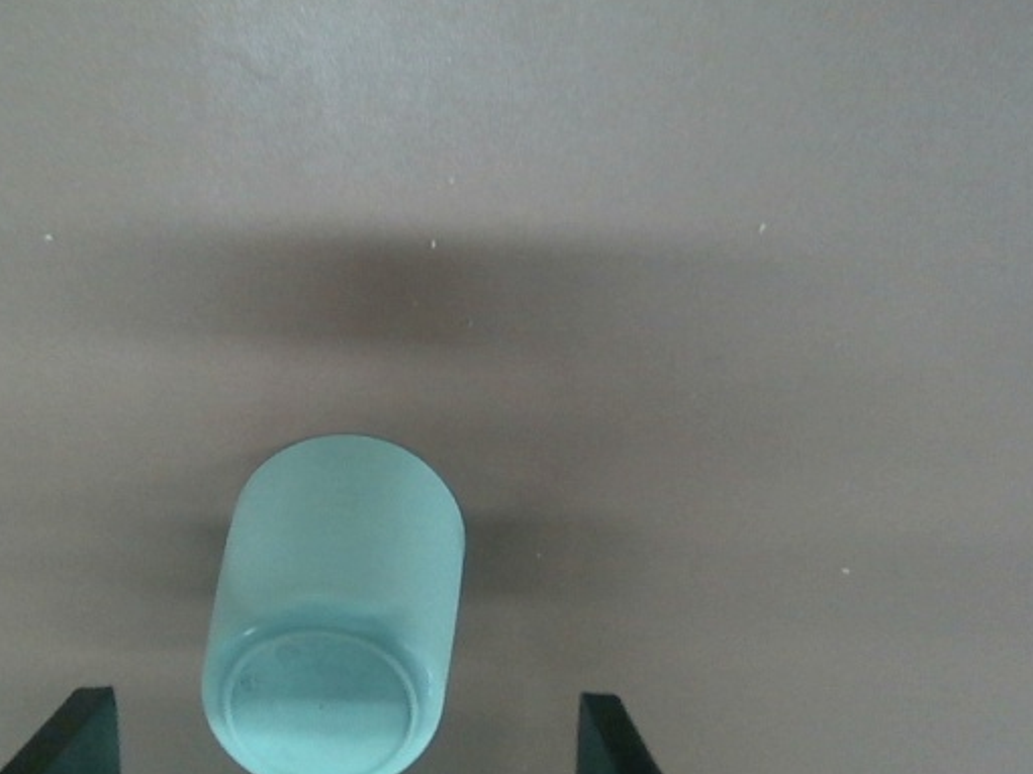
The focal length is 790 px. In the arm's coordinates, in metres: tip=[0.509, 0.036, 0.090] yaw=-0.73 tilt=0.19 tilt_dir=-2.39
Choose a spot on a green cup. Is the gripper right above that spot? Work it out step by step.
Green cup: pixel (338, 637)
Spot straight below the gripper: (359, 674)
Error right in the image ≈ -0.004 m
Error up in the image ≈ 0.009 m
Image right, in the arm's axes = (cos(yaw), sin(yaw)) = (cos(-0.73), sin(-0.73)) = (0.745, -0.667)
Image up, in the arm's axes = (-sin(yaw), cos(yaw)) = (0.667, 0.745)
Move = error right * image right + error up * image up = -0.004 * (0.745, -0.667) + 0.009 * (0.667, 0.745) = (0.003, 0.009) m
New position = tip + move = (0.509, 0.036) + (0.003, 0.009) = (0.512, 0.045) m
Length of the move = sqrt(0.003^2 + 0.009^2) = 0.009 m
Lined up (within 0.02 m)? 0.009 < 0.02, so yes
